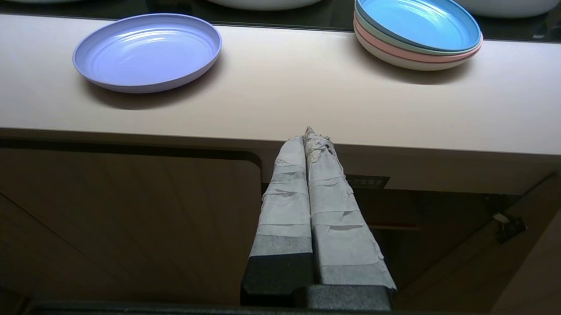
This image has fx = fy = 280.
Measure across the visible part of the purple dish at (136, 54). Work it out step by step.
True span ≈ 19.2 cm
Endpoints: (73, 62), (221, 44)
Span in the image = sqrt((221 - 73)^2 + (62 - 44)^2) = 149 px
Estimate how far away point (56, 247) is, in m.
0.534
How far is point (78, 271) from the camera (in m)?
0.623
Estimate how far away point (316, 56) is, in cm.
43.3
